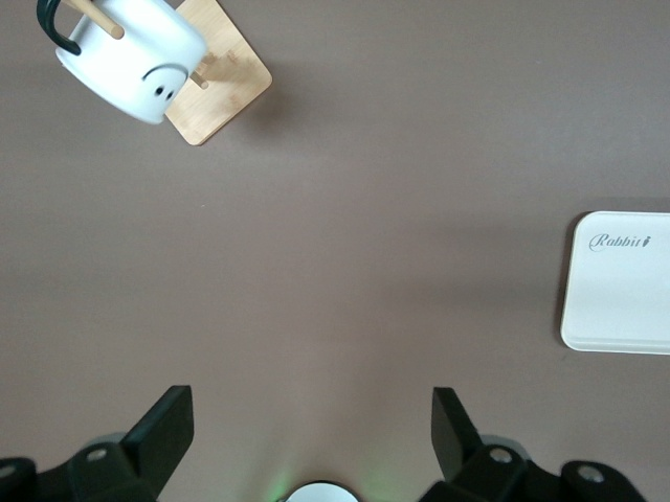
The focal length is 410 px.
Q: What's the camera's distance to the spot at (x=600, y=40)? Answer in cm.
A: approximately 56 centimeters
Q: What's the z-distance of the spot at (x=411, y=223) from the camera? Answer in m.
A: approximately 0.62 meters
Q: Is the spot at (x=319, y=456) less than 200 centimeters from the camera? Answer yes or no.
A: yes
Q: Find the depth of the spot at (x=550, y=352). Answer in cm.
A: approximately 65 centimeters
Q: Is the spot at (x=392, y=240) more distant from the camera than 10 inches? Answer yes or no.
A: yes
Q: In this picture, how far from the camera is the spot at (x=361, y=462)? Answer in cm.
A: approximately 71 centimeters
